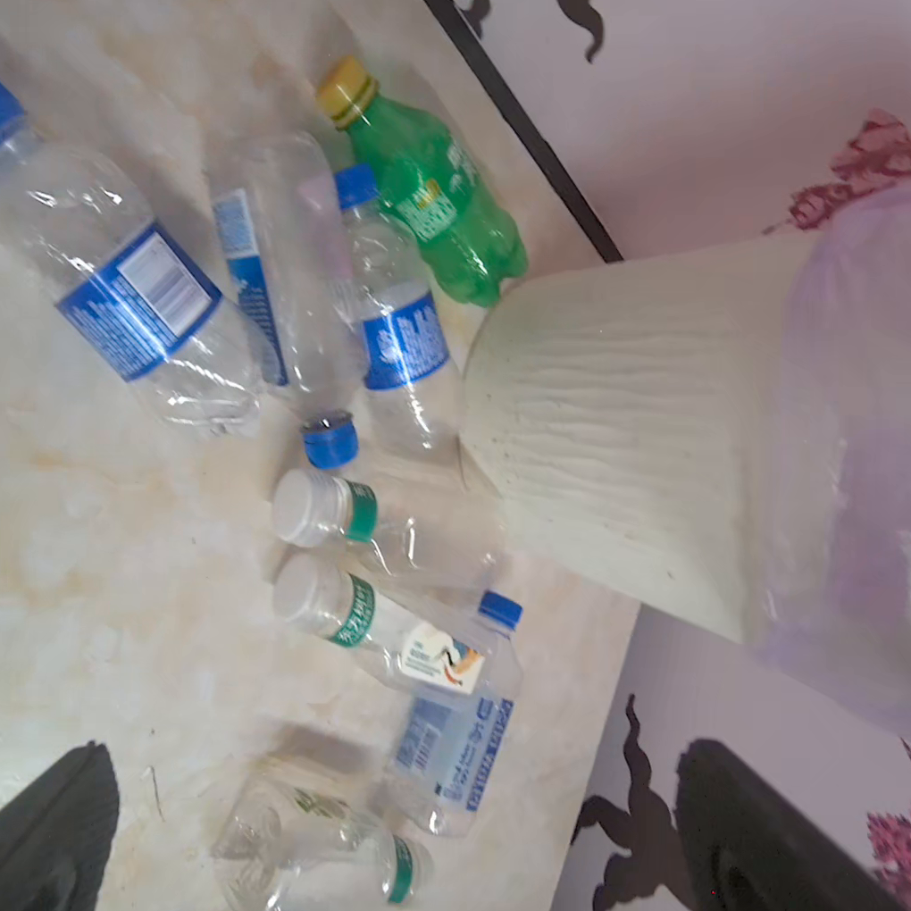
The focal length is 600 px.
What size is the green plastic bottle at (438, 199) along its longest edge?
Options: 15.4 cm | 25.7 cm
15.4 cm
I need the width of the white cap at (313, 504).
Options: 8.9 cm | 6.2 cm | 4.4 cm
4.4 cm
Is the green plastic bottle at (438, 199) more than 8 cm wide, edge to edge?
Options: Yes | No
No
